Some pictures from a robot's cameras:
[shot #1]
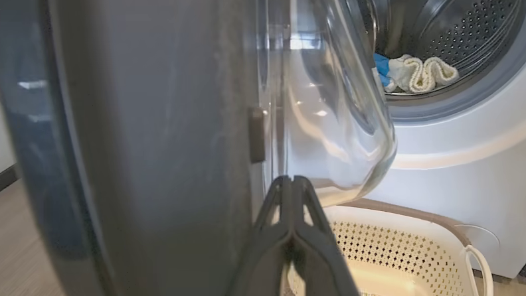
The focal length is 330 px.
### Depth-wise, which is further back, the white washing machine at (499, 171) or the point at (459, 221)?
The point at (459, 221).

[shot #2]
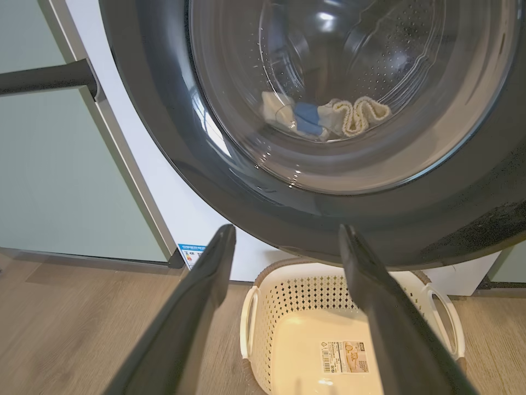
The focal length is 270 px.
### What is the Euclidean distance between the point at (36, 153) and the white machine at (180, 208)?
25.6cm.

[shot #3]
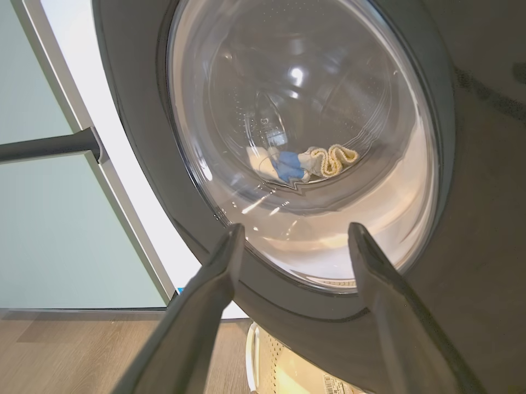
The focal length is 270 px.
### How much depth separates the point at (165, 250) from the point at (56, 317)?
29.1cm.

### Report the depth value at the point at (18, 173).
46.7cm.

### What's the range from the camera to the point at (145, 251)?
54.5cm.

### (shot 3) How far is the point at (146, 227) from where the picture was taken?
50.5cm.

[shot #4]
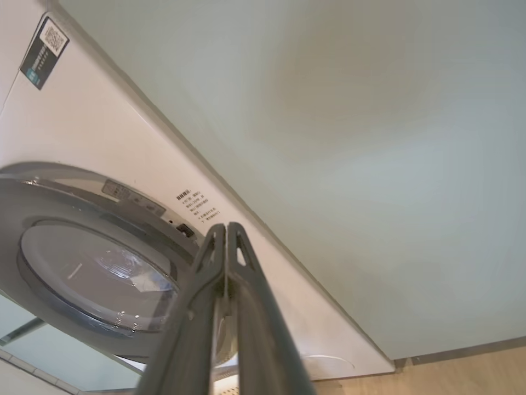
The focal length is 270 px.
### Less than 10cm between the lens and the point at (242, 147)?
No.

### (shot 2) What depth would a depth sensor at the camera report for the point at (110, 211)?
53.6cm.

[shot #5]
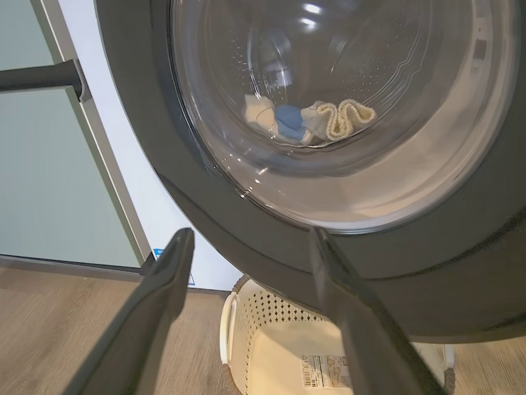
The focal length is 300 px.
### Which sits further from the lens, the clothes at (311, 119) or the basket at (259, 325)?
The basket.

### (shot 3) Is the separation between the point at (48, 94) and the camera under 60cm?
Yes.

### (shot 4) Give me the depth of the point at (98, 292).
49.4cm.

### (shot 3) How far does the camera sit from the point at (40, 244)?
56.4cm.

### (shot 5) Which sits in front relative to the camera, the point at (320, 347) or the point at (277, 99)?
The point at (277, 99).

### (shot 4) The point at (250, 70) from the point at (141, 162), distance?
13.8cm.

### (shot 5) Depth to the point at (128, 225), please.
55.4cm.

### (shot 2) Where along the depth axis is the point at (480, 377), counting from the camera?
40.7cm.

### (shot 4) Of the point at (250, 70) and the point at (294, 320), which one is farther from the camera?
The point at (294, 320).

